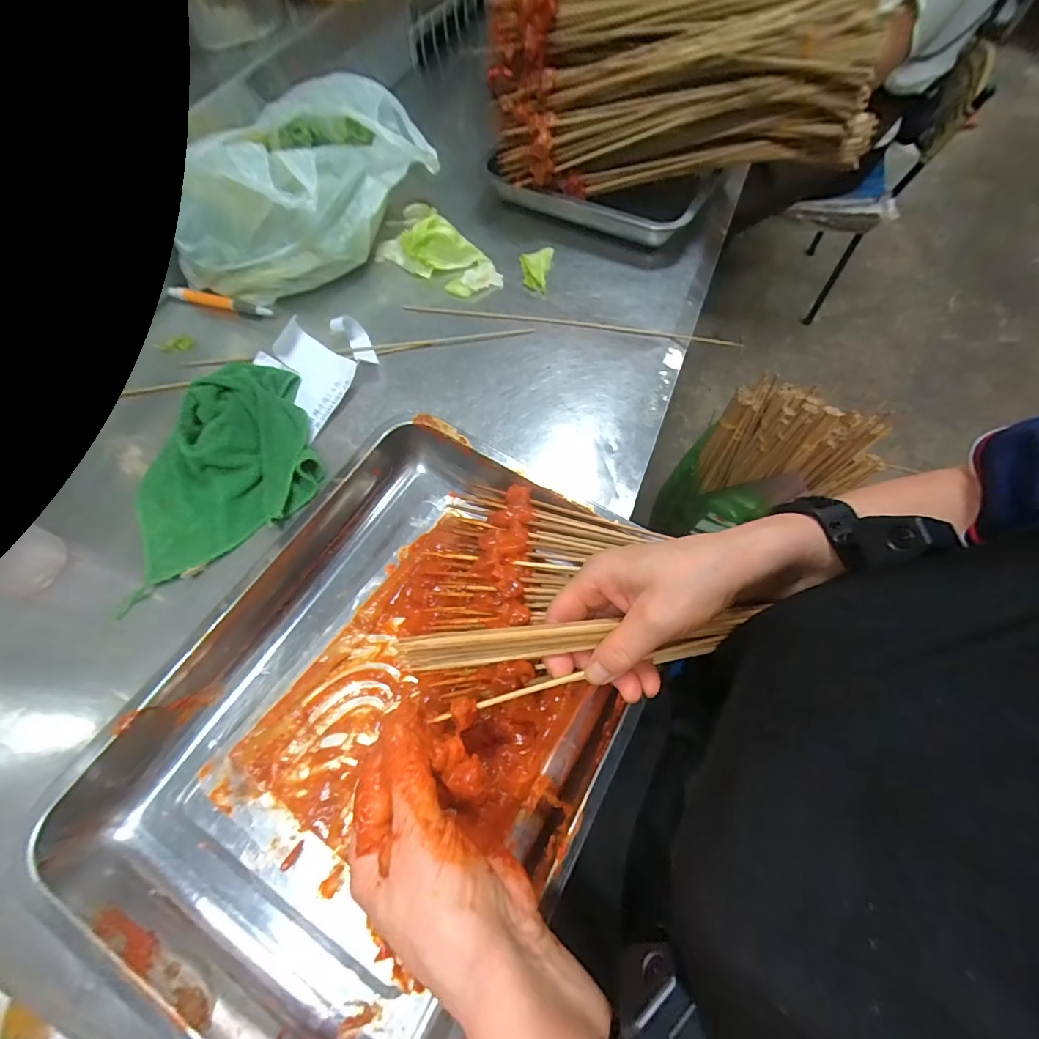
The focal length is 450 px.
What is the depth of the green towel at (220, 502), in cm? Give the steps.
Edge pixels: (296, 375), (119, 614)
Physical size parallel to the image plane ~ 27.7 cm
Apparent size = sqrt((296 - 119)**2 + (614 - 375)**2) = 297 px
Distance = focal length * physical size / apparent size = 450 * 27.7 / 297 = 42.0 cm
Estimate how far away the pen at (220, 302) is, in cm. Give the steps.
Edge pixels: (167, 291), (273, 314)
Physical size parallel to the image plane ~ 13.0 cm
Apparent size = sqrt((273 - 167)**2 + (314 - 291)**2) = 108 px
Distance = focal length * physical size / apparent size = 450 * 13.0 / 108 = 54.2 cm
